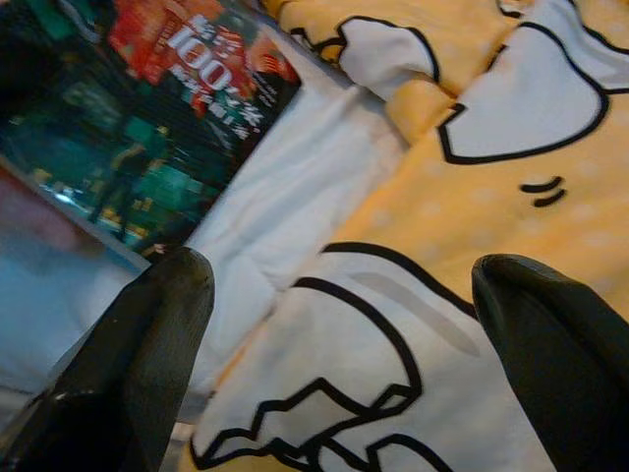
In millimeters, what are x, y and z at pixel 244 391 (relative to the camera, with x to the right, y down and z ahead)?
(-35, 80, 202)

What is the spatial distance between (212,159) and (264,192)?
0.040 metres

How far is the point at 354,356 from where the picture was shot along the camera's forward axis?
195mm

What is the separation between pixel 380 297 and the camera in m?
0.201

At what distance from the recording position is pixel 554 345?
0.235 feet

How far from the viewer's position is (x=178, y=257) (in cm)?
9.5

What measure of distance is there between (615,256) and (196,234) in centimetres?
22.6

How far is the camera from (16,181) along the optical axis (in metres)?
0.195

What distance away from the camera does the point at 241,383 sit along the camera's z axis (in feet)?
0.665

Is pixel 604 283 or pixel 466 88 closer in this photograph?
pixel 604 283

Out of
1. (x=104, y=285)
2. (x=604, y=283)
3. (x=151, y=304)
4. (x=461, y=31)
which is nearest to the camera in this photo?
(x=151, y=304)

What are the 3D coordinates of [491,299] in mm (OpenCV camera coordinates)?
(43, 15, 95)

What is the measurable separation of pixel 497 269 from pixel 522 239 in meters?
0.132

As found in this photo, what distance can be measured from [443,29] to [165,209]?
0.242 metres

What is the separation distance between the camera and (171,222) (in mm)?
233

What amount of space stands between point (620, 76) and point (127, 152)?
11.97 inches

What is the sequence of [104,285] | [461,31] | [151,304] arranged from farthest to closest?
[461,31] > [104,285] > [151,304]

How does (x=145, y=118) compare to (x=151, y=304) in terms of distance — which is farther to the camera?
(x=145, y=118)

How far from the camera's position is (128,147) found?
0.226m

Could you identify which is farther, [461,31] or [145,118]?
[461,31]

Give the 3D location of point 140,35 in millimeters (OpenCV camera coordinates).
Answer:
(-106, -123, 243)

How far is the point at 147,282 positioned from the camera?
79mm

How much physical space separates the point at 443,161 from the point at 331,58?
0.169 m
